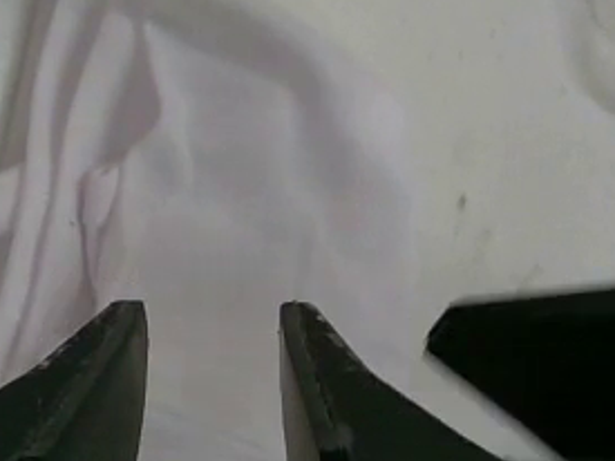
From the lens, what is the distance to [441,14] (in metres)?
0.45

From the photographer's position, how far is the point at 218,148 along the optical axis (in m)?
0.31

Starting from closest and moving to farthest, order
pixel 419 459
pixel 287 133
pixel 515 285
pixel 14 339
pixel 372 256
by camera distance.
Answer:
pixel 419 459 < pixel 14 339 < pixel 287 133 < pixel 372 256 < pixel 515 285

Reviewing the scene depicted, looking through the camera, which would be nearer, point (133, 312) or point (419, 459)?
point (419, 459)

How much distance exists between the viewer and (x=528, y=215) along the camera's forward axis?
1.731 ft

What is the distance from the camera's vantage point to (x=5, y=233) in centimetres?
23.3

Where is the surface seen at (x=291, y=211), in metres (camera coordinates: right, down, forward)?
(-0.006, -0.007, 0.338)

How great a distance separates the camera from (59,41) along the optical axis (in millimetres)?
251

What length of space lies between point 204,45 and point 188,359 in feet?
0.36

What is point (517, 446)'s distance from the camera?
1.589 feet

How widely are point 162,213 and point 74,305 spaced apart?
0.154ft

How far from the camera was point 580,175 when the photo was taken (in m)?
0.60

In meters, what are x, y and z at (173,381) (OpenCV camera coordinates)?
(-0.044, 0.049, 0.282)

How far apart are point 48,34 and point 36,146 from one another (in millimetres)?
34

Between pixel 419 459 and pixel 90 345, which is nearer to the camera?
pixel 419 459

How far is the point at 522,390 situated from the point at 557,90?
16.32 inches

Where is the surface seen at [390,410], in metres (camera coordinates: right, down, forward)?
(0.009, 0.019, 0.094)

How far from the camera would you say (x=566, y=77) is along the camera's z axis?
59.2cm

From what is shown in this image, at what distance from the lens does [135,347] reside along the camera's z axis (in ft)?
0.46

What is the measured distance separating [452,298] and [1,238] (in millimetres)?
264

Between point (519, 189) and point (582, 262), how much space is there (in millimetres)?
106

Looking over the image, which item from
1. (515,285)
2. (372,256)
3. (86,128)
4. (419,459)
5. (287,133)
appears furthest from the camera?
(515,285)

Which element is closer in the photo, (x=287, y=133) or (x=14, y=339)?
(x=14, y=339)
